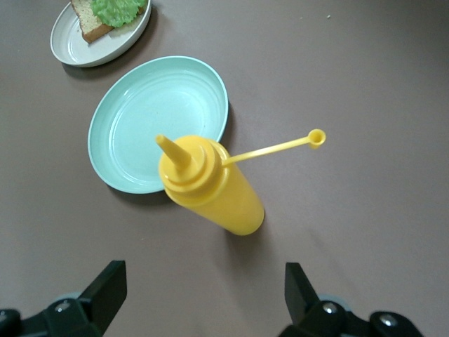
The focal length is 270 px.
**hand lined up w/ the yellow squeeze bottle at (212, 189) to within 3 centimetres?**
No

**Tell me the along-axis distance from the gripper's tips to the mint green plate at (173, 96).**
Approx. 23.2 centimetres

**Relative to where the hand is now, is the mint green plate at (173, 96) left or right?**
Left

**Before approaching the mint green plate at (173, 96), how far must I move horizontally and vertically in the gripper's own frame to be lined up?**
6.1 centimetres left, then 13.6 centimetres up

